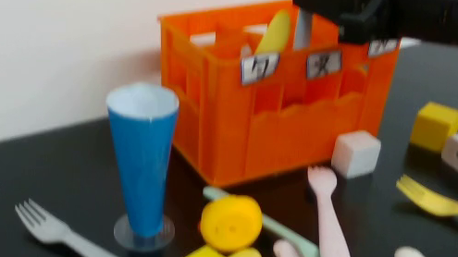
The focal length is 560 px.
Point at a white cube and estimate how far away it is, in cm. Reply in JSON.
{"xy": [357, 149], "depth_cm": 53.6}
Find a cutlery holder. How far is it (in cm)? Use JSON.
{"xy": [266, 114], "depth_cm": 51.0}
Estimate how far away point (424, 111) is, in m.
0.601
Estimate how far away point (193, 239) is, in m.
0.474
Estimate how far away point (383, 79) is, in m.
0.546
